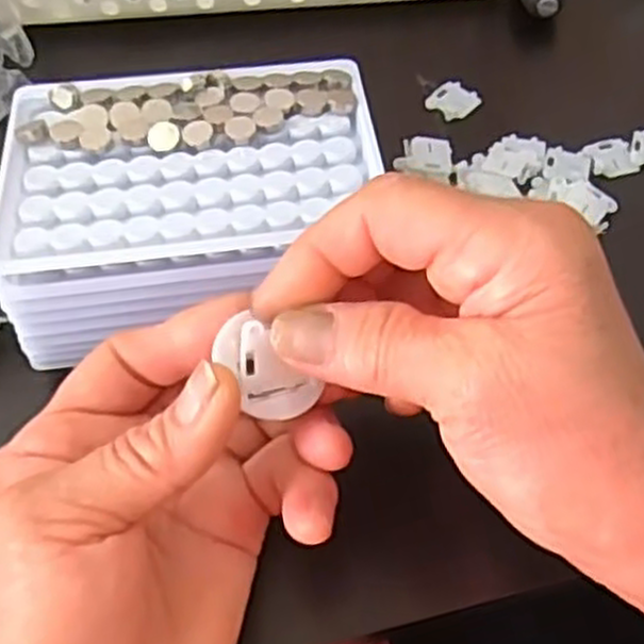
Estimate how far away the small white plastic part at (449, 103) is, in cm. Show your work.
Edges: (434, 88), (473, 111)
Real size ≈ 2.2 cm
Apparent size = √((473 - 434)² + (111 - 88)²) = 45 px
Focal length ≈ 840 px
Depth = focal length × real size / apparent size = 840 × 2.2 / 45 = 41.1 cm
